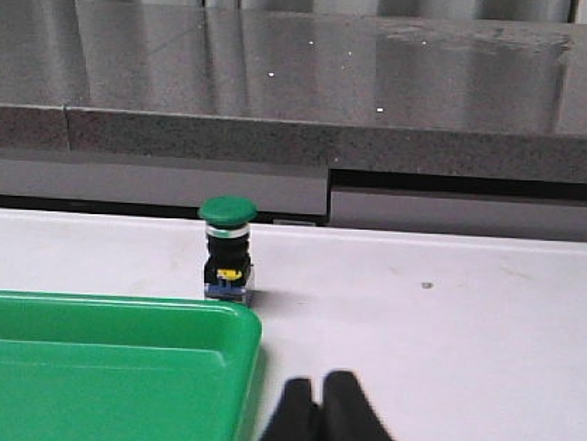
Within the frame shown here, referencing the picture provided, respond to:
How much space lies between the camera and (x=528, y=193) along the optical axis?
60.2cm

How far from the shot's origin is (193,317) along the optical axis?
17.54 inches

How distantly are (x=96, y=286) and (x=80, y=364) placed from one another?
9.6 centimetres

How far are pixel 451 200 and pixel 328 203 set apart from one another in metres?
0.109

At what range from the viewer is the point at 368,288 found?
1.722ft

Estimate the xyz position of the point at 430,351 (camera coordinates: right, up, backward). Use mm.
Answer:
(90, -87, -450)

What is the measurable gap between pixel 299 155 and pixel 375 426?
508 mm

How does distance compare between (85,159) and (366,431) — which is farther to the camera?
(85,159)

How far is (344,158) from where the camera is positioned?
0.591 m

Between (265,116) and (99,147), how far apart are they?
148 mm

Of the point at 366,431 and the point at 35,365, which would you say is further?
the point at 35,365

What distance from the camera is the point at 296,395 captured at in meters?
0.104

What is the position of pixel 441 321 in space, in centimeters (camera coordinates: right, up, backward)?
(10.5, -7.2, -48.3)

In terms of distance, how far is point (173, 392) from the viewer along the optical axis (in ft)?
1.359

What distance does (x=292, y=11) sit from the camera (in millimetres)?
1116

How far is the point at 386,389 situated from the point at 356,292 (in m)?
0.114

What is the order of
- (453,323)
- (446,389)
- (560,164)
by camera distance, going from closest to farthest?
(446,389) → (453,323) → (560,164)

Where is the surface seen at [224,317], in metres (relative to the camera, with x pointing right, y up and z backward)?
(-0.044, -0.062, -0.442)

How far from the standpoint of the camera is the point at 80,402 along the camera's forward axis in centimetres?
40.7

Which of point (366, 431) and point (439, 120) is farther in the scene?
point (439, 120)

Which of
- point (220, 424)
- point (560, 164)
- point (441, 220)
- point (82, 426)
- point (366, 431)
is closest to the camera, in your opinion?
point (366, 431)

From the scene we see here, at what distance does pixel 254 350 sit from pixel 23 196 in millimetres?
347

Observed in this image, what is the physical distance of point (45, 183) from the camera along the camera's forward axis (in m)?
0.644
